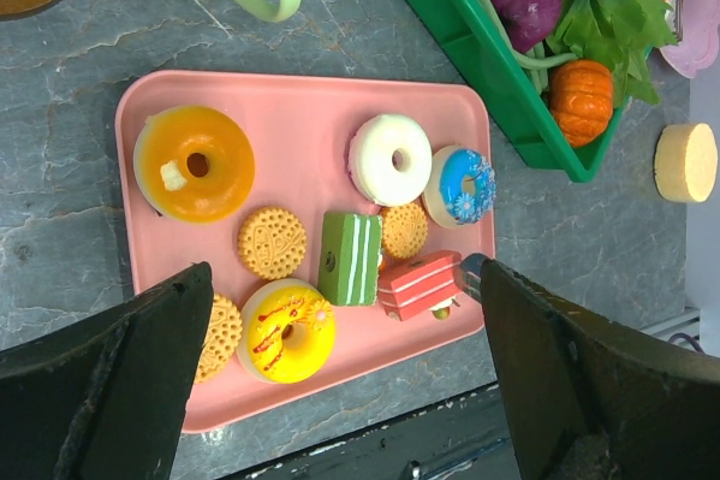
Q1. Is the pink tray seen at (299, 120) or the orange donut seen at (192, 155) located farther from the gripper's fingertips?
A1. pink tray

Q2. Which sideways move, left or right, lines the gripper up with the white donut seen at (390, 150)?
A2. right

Q3. Is the yellow donut seen at (286, 343) located up or down from the white donut seen at (390, 150), as seen in the picture?
A3. down

Q4. Horizontally, is the gripper to the left or right of the yellow donut seen at (286, 343) in the frame?
A4. right

